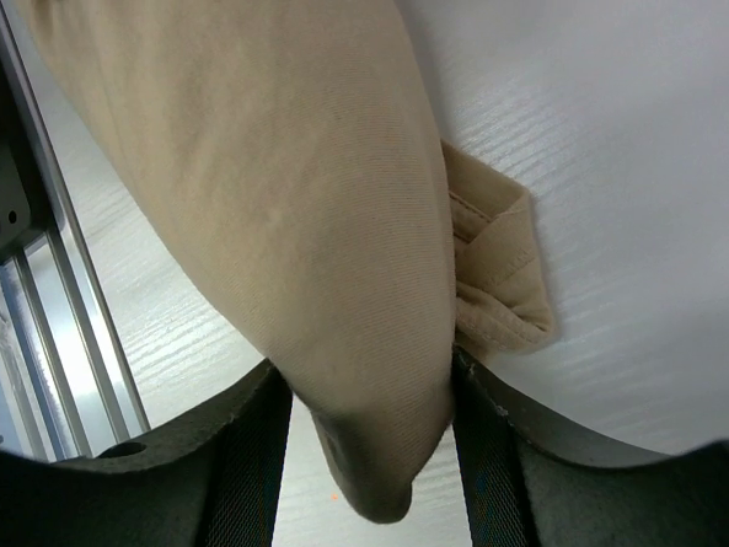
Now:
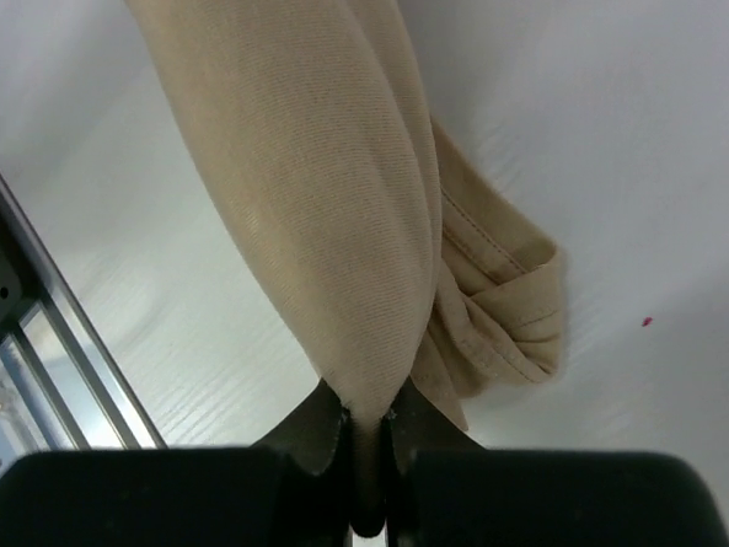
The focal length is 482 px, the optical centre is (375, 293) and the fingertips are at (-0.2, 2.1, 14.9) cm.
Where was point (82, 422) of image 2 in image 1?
[65, 359]
